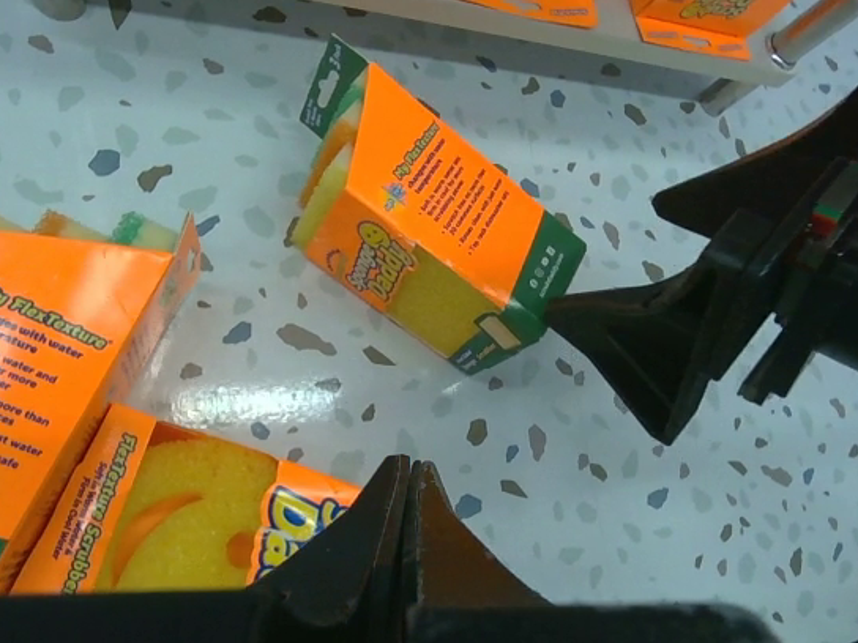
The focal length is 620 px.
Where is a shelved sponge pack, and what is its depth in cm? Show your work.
Position in the image: (421, 227)
Opposite edges: (322, 144), (543, 331)
Apparent span = sqrt((543 - 322)**2 + (331 - 144)**2) = 289 px
Real span ~ 13.3 cm
Depth = focal length * real span / apparent span = 620 * 13.3 / 289 = 28.5 cm
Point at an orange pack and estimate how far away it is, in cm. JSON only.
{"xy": [46, 325], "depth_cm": 20.1}
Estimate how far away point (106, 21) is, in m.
0.31
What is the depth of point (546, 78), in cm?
43.0
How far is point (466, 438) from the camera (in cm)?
34.0
